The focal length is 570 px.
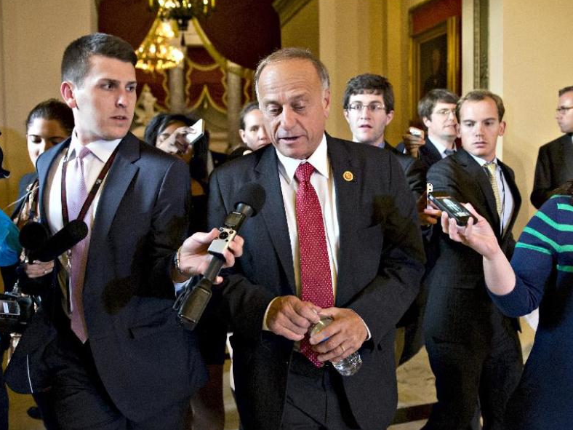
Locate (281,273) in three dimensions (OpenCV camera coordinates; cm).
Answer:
(-1, 17, 166)

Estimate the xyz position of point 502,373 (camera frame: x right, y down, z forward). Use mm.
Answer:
(982, 722, 2590)

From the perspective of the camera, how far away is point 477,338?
2506 mm

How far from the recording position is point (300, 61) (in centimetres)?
169

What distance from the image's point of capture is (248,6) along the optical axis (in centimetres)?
923

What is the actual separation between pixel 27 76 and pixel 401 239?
5.20 metres

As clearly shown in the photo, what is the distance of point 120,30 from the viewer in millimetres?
8684

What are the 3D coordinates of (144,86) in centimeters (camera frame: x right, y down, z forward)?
(-239, -217, 948)

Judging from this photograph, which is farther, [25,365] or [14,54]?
[14,54]

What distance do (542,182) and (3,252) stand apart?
12.8 feet

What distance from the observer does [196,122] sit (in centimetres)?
272

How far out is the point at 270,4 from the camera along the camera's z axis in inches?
369

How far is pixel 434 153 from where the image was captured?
133 inches

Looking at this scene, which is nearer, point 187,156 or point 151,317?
point 151,317

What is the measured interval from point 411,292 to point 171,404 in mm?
837

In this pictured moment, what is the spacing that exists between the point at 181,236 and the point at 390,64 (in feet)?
21.0

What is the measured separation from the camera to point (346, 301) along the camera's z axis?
1.67m

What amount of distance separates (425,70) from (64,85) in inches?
229

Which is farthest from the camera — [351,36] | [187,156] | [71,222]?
[351,36]

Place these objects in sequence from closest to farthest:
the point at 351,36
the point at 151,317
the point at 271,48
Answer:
the point at 151,317 → the point at 351,36 → the point at 271,48

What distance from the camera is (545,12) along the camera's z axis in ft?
16.1

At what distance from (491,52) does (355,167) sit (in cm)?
388
